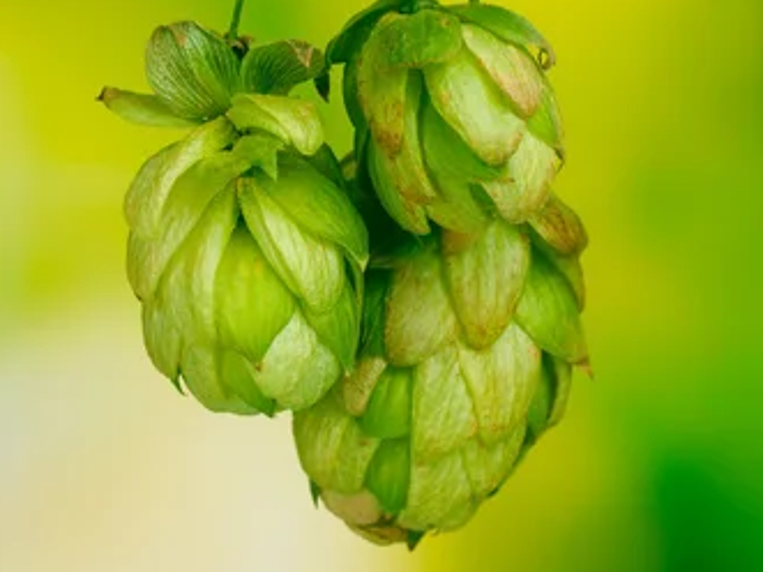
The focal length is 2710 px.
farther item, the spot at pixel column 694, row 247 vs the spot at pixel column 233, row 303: spot at pixel column 694, row 247
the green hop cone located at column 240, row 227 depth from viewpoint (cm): 24.6
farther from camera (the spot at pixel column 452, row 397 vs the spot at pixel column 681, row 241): spot at pixel column 681, row 241
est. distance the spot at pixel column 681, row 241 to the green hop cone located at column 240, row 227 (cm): 11.0
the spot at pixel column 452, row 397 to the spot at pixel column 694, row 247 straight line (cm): 9.1
